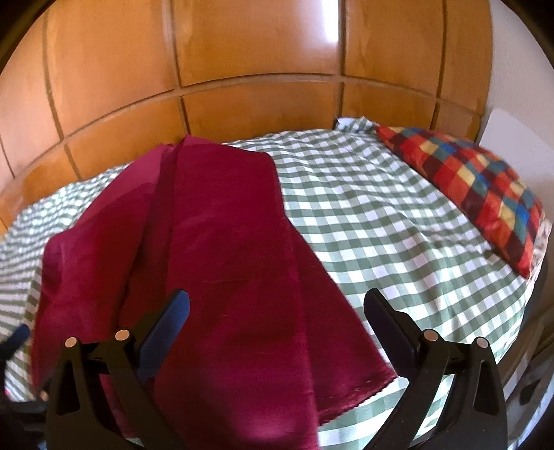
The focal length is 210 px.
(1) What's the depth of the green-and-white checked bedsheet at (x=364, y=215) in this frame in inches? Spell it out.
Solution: Ten inches.
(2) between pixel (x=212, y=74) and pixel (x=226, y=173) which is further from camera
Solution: Pixel (x=212, y=74).
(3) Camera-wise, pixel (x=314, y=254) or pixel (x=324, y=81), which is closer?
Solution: Pixel (x=314, y=254).
